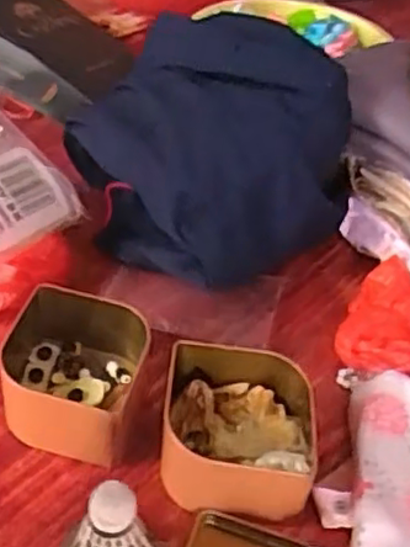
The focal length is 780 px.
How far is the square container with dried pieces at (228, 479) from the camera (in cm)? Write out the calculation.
Endpoints: (237, 346), (237, 514)
True size ≈ 11.4 cm
Size in pixels = 514 - 346 = 168 px
Distance = focal length × true size / size in pixels = 780 × 11.4 / 168 = 52.9 cm
